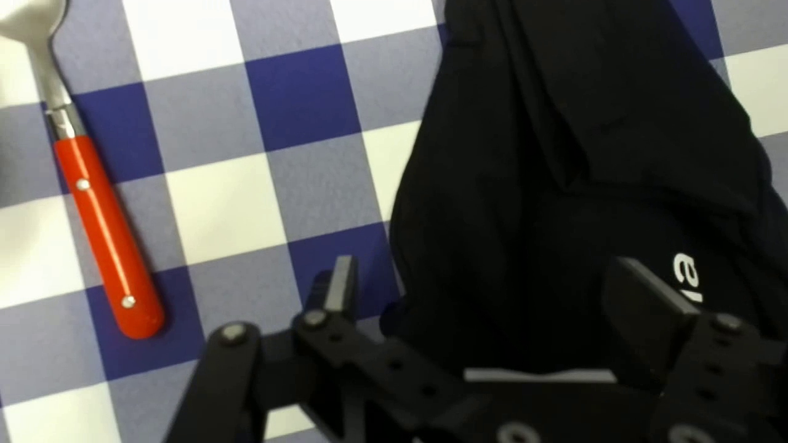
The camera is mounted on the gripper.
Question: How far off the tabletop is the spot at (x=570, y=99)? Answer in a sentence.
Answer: Measured up from the tabletop, the spot at (x=570, y=99) is at 0.033m.

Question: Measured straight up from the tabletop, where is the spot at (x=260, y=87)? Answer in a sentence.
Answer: Relative to the tabletop, the height of the spot at (x=260, y=87) is 0.000m.

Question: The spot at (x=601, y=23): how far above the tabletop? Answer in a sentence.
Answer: The spot at (x=601, y=23) is 0.026m above the tabletop.

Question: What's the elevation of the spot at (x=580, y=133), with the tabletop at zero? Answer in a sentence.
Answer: Measured up from the tabletop, the spot at (x=580, y=133) is at 0.036m.

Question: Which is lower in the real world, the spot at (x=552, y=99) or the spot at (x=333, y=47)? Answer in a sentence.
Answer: The one that's lower is the spot at (x=333, y=47).

